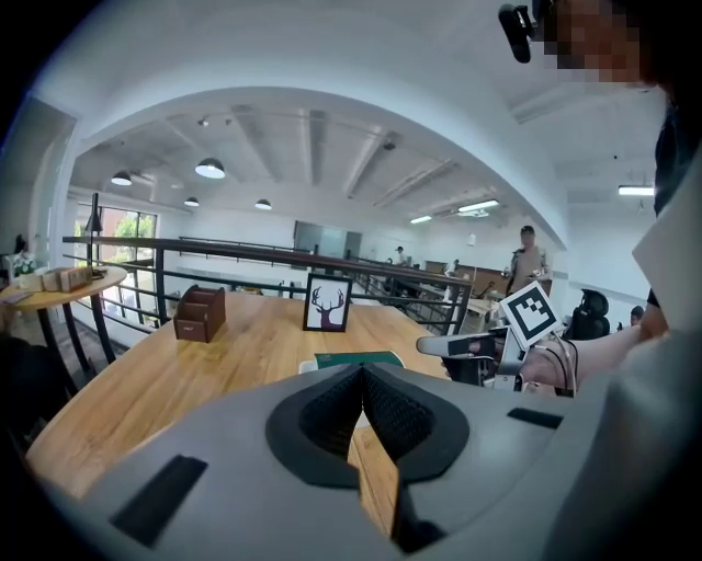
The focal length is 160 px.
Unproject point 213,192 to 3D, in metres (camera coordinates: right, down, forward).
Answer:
(-4.817, -2.957, 4.140)

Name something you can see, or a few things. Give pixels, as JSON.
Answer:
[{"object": "white vaulted ceiling", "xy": [330, 67]}]

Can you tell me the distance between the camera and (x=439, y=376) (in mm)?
401

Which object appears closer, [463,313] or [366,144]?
[463,313]

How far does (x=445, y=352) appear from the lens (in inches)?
7.67

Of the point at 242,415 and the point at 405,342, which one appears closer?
the point at 242,415

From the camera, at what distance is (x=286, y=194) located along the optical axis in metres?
4.893

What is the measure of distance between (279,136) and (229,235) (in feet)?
11.488

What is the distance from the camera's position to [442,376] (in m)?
0.402

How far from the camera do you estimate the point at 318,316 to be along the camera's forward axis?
21.72 inches

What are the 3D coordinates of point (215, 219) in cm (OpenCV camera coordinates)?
(-473.0, -203.2, 437.6)

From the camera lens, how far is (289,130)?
8.806ft

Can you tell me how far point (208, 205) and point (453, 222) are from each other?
8270 millimetres

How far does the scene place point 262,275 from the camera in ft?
17.316

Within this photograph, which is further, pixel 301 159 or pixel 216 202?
pixel 216 202

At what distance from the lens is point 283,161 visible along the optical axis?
3773 mm

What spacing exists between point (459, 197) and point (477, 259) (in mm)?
1867

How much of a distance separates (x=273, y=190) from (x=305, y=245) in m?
2.178
